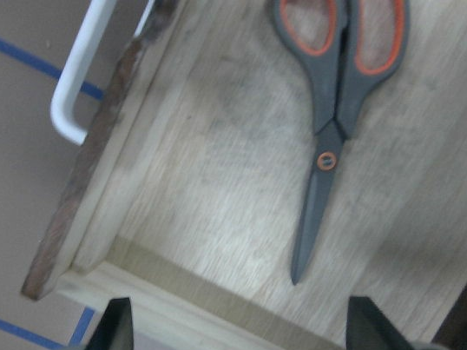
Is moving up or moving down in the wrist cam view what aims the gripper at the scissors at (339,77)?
Up, in the image.
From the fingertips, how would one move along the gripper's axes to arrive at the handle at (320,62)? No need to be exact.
Head 5 centimetres right, 11 centimetres up and 11 centimetres forward.
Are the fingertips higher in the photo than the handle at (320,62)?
No.
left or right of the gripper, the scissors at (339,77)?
Pretty sure it's right.
